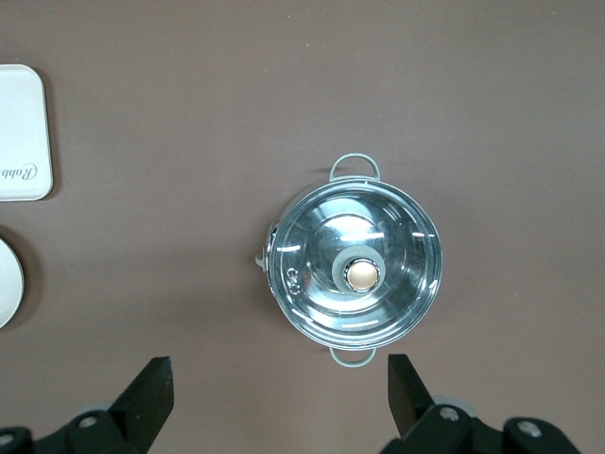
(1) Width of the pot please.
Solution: Around 24.4 cm
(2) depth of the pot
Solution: Around 47.3 cm
